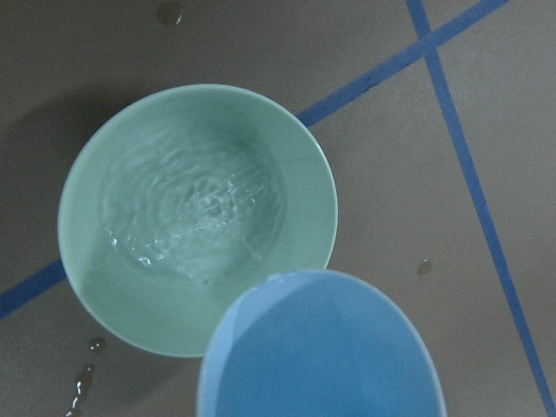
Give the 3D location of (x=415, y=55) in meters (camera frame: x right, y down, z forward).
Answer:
(0.082, -0.091, 0.240)

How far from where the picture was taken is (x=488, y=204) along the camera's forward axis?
286 millimetres

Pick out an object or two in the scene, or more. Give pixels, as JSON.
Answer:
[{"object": "water", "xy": [195, 204]}]

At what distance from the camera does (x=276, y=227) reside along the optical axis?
8.71 inches

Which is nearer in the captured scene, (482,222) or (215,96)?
(215,96)

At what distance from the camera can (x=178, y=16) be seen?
0.629 feet

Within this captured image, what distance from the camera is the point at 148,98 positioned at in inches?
6.03

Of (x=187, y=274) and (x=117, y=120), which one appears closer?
(x=117, y=120)

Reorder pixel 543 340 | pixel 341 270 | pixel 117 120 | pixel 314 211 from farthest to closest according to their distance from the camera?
pixel 543 340
pixel 341 270
pixel 314 211
pixel 117 120

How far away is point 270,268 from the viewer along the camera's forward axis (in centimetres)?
21.7

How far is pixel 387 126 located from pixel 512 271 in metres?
0.17

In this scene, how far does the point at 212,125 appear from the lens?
0.20 meters

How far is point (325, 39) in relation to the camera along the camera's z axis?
0.22m

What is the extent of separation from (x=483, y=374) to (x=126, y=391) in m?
0.27

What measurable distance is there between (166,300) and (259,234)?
60 millimetres

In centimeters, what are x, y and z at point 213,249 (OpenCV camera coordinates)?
(-3.5, 2.3, 21.8)

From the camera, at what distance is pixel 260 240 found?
0.22m
